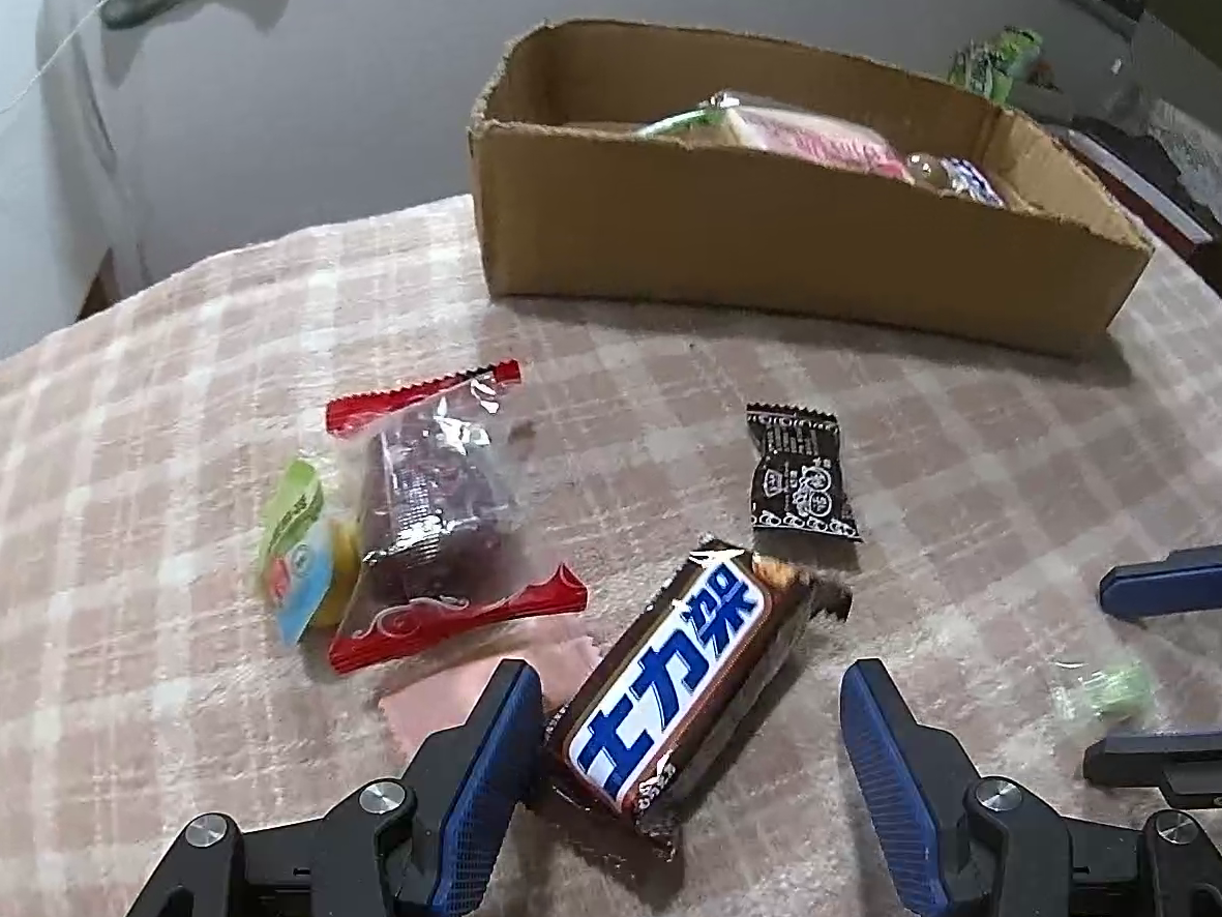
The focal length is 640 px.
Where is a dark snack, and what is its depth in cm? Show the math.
Position in the image: (800, 470)
Opposite edges: (754, 474), (841, 471)
Size in the image = sqrt((841 - 754)**2 + (474 - 471)**2) = 87 px
Actual size ~ 2.4 cm
Distance = focal length * actual size / size in the image = 640 * 2.4 / 87 = 17.7 cm
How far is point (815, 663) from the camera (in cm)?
14.6
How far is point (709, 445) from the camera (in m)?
0.180
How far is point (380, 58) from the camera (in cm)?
44.8
